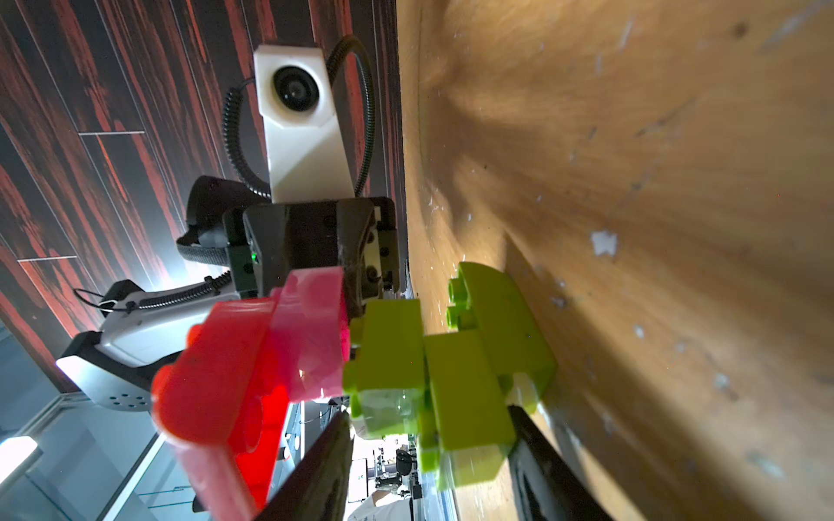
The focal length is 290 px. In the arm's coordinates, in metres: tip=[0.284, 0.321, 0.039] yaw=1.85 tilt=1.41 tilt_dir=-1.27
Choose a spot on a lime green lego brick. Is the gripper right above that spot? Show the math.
Lime green lego brick: at (476, 433)
Where the gripper would land: (532, 407)
Offset right in the picture ≈ 0.019 m, ignoring height (the point only appears left of the landing spot because of the viewpoint)
Offset up in the picture ≈ 0.022 m, ignoring height (the point only appears below the landing spot because of the viewpoint)
Picture right, in the arm's axes = (cos(yaw), sin(yaw)) = (cos(1.85), sin(1.85)) = (-0.276, 0.961)
Picture up, in the arm's axes = (-sin(yaw), cos(yaw)) = (-0.961, -0.276)
Move = offset right * picture right + offset up * picture up = 0.019 * (-0.276, 0.961) + 0.022 * (-0.961, -0.276) = (-0.026, 0.012) m
New position = tip + move = (0.284, 0.321) + (-0.026, 0.012) = (0.258, 0.333) m
Distance to move = sqrt((-0.026)^2 + 0.012^2) = 0.029 m
Lined up (within 0.02 m)? 0.029 >= 0.02, so no
